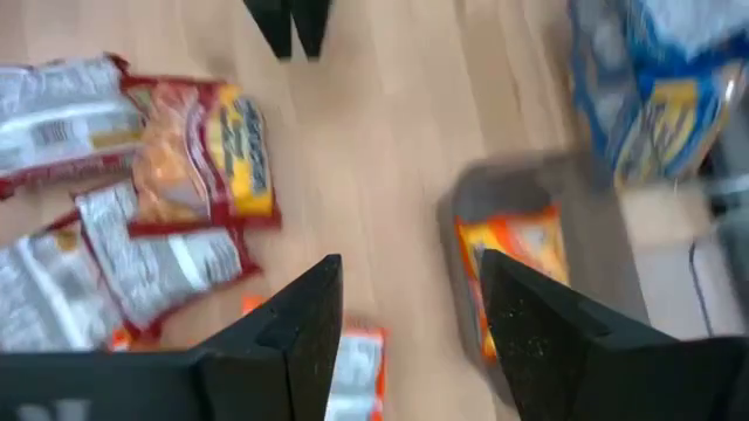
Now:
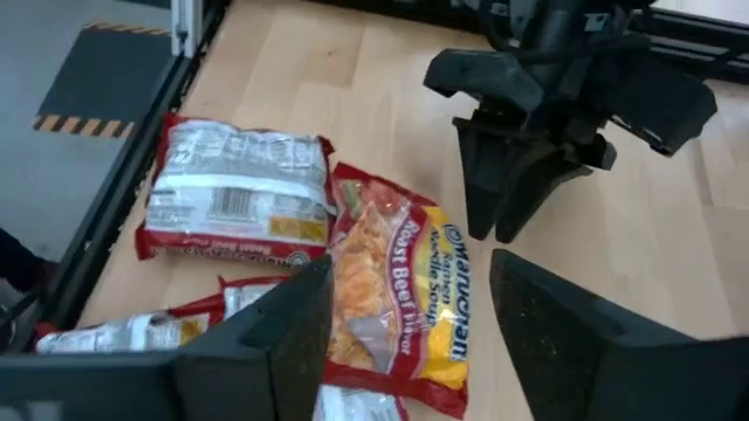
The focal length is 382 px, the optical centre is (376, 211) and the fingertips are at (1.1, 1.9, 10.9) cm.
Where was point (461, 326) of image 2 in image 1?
[257, 170]
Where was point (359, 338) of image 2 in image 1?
[178, 200]
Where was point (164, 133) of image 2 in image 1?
out of view
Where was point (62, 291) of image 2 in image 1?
out of view
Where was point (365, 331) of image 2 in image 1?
[180, 194]
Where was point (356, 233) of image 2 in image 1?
[151, 128]
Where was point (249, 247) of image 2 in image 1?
[84, 164]
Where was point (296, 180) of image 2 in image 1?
[100, 99]
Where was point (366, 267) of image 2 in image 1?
[166, 150]
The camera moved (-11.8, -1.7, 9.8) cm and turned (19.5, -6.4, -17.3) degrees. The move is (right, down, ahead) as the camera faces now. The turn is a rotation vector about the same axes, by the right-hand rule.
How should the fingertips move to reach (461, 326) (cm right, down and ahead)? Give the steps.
Match in image 1: (257, 170)
Lens distortion: small
With the camera's turn undone = (257, 170) rotated by (-19.5, 6.4, 17.3) degrees = (299, 272)
Disparity in x = 299 - 461 = -162 px
Pixels from centre = 299 - 376 = -77 px
Depth = (focal length * move right - pixels from centre * move ahead) / disparity = (382 * (-11.8) - (-77) * 9.8) / (-162) = (-4507.6 - (-754.6)) / (-162) = -3753 / (-162) = 23.2 cm
Right of the camera = (x - centre x) * depth / focal length = (461 - 376) * 23.2 / 382 = 5.2 cm
Down from the camera = (y - centre y) * depth / focal length = (326 - 211) * 23.2 / 382 = 7.0 cm
Offset = (right, down, depth) - fingertips = (5.2, 7.0, 23.2) - (1.1, 1.9, 10.9) = (4.1, 5.1, 12.3) cm
Would closing now pinch that exact spot? no
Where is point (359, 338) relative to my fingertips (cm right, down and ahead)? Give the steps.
Match in image 1: (178, 200)
Lens distortion: small
With the camera's turn undone = (178, 200) rotated by (-19.5, 6.4, 17.3) degrees = (218, 277)
Disparity in x = 218 - 359 = -141 px
Pixels from centre = 218 - 376 = -158 px
Depth = (focal length * move right - pixels from centre * move ahead) / disparity = (382 * (-11.8) - (-158) * 9.8) / (-141) = (-4507.6 - (-1548.4)) / (-141) = -2959.2 / (-141) = 21.0 cm
Right of the camera = (x - centre x) * depth / focal length = (359 - 376) * 21.0 / 382 = -0.9 cm
Down from the camera = (y - centre y) * depth / focal length = (338 - 211) * 21.0 / 382 = 7.0 cm
Offset = (right, down, depth) - fingertips = (-0.9, 7.0, 21.0) - (1.1, 1.9, 10.9) = (-2.0, 5.1, 10.1) cm
Would closing now pinch that exact spot? no
